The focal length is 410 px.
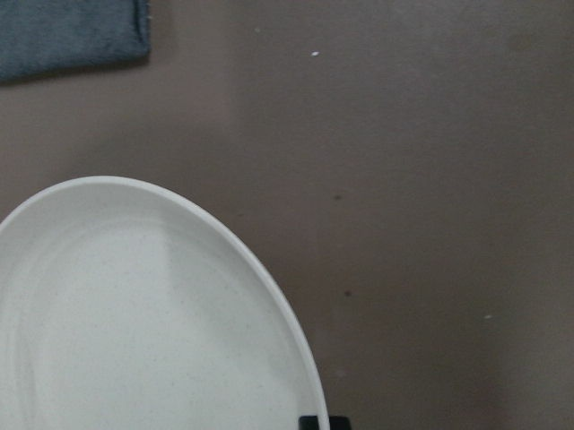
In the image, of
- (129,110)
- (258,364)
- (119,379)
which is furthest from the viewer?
(129,110)

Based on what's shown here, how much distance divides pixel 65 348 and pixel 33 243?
0.195 feet

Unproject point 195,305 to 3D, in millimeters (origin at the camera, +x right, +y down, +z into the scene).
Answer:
(-45, 44, 201)

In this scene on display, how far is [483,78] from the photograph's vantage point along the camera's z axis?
19.7 cm

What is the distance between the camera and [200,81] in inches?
9.15

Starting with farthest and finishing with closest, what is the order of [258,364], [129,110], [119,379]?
[129,110]
[119,379]
[258,364]

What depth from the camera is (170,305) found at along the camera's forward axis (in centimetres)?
20.3

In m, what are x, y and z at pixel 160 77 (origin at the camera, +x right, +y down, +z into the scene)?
(-0.073, -0.078, 0.238)

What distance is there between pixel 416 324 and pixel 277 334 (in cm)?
7.2

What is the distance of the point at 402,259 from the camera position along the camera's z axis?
21.0 centimetres

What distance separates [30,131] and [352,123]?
20.2 centimetres

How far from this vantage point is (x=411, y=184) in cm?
20.7

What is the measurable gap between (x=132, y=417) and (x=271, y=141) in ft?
0.524

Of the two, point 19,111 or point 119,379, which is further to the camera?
point 19,111

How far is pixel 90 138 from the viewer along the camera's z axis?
0.251m

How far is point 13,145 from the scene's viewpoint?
26.5 cm

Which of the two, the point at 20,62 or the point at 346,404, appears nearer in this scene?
the point at 346,404

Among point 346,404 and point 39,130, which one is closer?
point 346,404

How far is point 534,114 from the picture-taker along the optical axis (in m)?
0.193

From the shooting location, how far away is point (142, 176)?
0.244 m

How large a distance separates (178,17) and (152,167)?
86mm

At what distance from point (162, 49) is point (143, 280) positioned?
13.1cm

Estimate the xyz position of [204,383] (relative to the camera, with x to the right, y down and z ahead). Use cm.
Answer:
(-4.0, 8.2, 19.9)
